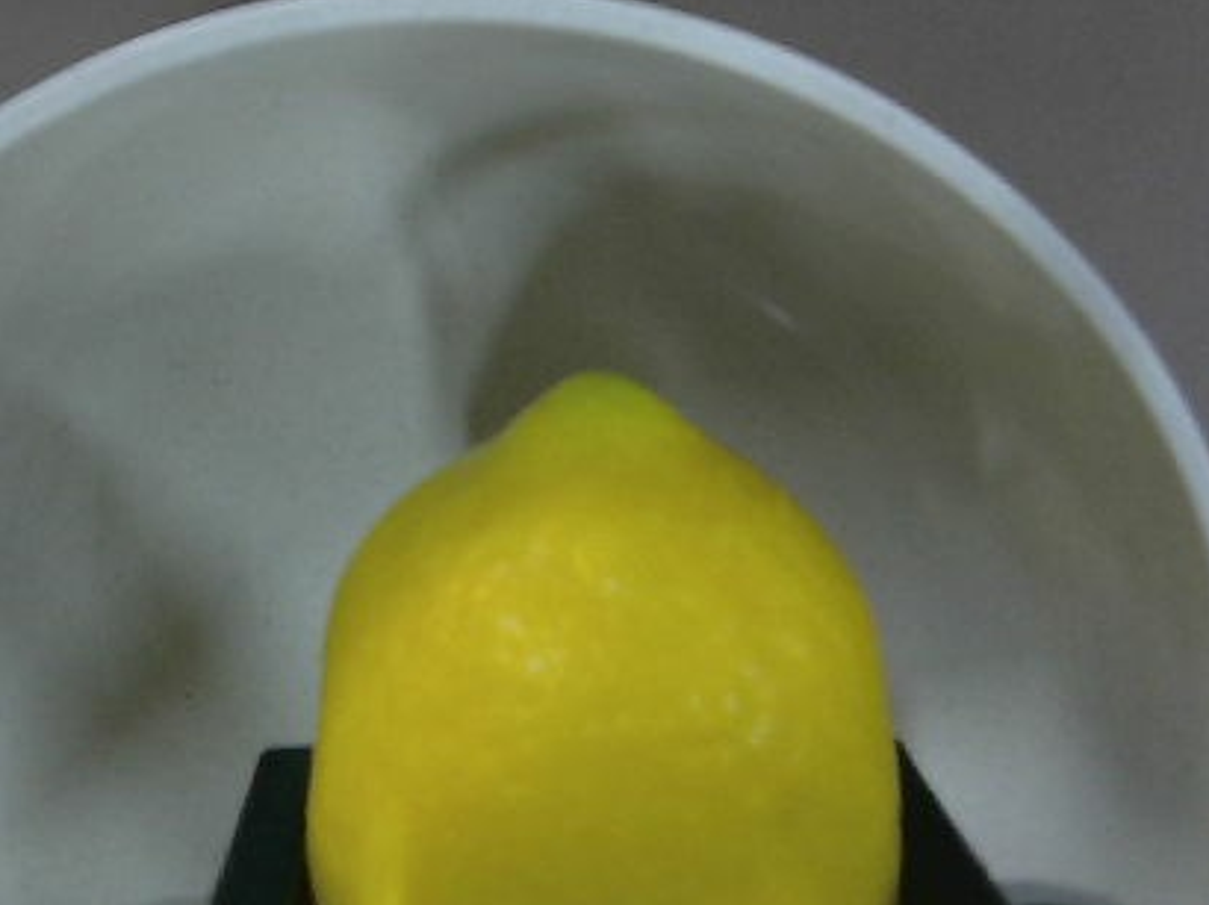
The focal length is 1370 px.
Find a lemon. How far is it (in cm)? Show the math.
Pixel: (603, 767)
Endpoints: (322, 700), (886, 700)
Apparent size = 886 - 322 = 564 px
Real size ≈ 5.6 cm
Distance from the camera = focal length × real size / apparent size = 1370 × 5.6 / 564 = 13.6 cm
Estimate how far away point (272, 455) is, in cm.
19.1
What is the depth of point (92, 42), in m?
0.186
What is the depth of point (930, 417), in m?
0.181
